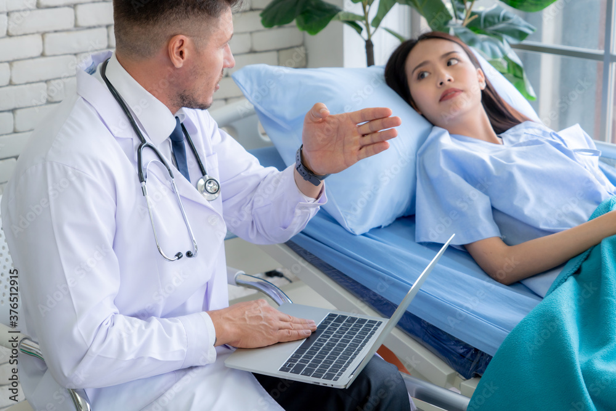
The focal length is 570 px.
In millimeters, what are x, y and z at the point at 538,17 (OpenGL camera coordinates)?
(1123, 915, -2781)

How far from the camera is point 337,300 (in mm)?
1506

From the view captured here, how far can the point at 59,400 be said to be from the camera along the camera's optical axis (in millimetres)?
1047

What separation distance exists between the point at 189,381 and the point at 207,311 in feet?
0.43

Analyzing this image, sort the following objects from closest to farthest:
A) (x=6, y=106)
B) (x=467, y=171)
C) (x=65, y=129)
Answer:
(x=65, y=129) → (x=467, y=171) → (x=6, y=106)

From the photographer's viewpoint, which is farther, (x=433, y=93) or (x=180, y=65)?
(x=433, y=93)

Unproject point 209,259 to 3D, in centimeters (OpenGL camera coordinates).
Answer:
(-20, -11, -115)

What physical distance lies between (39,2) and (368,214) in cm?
142

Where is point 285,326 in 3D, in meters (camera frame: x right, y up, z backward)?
(-0.04, -0.24, -1.14)

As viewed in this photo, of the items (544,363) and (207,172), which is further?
(207,172)

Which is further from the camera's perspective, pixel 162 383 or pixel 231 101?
pixel 231 101

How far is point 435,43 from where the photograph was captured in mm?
1835

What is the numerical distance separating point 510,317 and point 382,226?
0.54 meters

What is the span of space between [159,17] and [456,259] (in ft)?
3.08

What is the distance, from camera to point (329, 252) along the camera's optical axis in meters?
1.56

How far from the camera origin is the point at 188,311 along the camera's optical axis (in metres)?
1.16

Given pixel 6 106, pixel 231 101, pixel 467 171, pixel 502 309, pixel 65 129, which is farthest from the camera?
pixel 231 101

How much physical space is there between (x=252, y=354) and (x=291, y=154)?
2.73 ft

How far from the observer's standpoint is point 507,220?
1.54 metres

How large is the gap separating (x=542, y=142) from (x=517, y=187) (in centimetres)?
27

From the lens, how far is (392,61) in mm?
1920

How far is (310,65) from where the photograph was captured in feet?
9.07

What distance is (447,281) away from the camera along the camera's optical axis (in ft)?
4.42
